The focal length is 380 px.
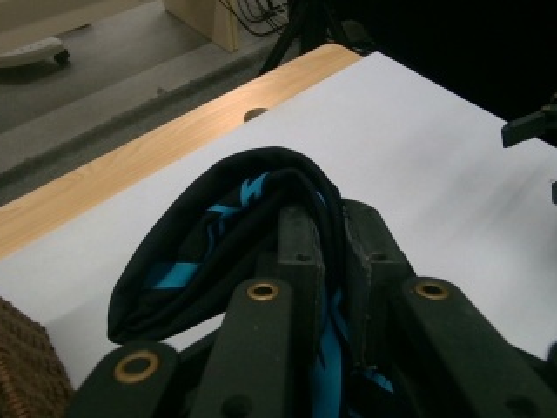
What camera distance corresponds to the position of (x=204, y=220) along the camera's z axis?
0.447 ft

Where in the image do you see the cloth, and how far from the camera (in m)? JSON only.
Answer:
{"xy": [214, 235], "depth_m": 0.137}

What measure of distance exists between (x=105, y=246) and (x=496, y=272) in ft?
1.381

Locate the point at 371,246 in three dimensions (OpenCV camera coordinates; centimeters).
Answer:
(2.0, 0.8, 8.2)

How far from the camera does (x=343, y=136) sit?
52.0 cm

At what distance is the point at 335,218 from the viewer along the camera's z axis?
9.8cm

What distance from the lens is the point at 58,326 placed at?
361 mm

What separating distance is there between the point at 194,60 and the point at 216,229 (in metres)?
1.759

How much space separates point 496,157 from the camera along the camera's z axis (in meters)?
0.495

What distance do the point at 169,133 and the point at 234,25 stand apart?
51.71 inches

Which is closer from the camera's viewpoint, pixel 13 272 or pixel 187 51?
pixel 13 272

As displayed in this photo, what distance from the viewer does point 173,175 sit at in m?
0.478

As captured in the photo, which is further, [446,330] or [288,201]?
[288,201]

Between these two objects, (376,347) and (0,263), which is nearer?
(376,347)

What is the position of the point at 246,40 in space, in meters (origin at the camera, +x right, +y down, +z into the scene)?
(-0.154, -0.808, 1.817)

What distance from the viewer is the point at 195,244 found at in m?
0.138

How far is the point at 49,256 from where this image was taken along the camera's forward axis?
40.7 centimetres
